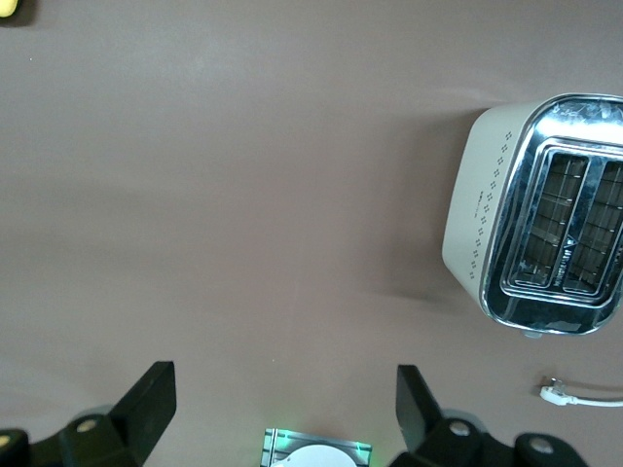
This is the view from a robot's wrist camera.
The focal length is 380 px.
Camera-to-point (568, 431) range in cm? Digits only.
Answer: 65.2
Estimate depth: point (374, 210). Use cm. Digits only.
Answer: 56.9
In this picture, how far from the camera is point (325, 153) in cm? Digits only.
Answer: 55.0
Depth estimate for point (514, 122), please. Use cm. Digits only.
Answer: 38.8
